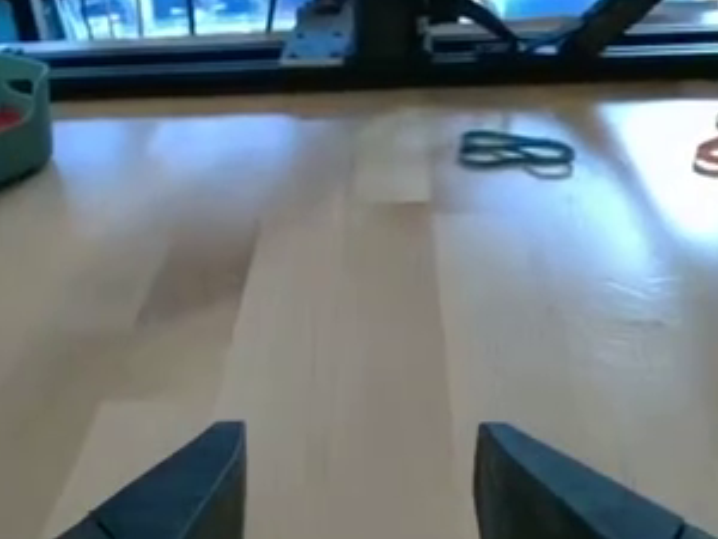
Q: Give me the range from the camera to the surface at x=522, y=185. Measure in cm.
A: 44.8 cm
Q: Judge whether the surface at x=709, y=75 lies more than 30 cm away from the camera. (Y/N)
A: Y
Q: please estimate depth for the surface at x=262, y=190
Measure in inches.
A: 17.9 in
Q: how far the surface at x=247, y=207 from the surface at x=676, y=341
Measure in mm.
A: 232 mm
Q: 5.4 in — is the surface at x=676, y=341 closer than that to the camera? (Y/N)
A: N
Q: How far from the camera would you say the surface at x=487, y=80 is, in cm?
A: 58.9 cm
